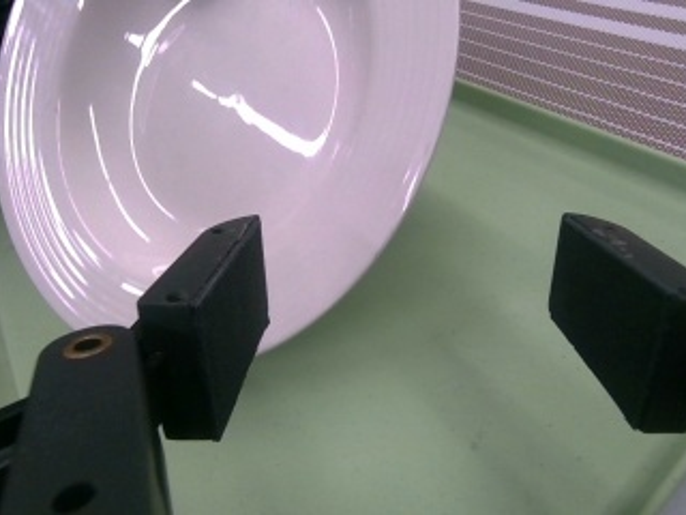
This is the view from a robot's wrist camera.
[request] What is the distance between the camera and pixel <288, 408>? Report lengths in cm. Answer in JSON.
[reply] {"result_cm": 17.2}
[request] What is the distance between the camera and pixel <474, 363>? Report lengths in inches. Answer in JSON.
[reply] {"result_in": 6.2}
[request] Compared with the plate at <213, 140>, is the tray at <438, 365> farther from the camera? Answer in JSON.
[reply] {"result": false}
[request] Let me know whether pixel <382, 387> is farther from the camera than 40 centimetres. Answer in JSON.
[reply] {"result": false}
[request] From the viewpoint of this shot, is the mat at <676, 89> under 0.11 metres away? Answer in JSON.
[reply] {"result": false}
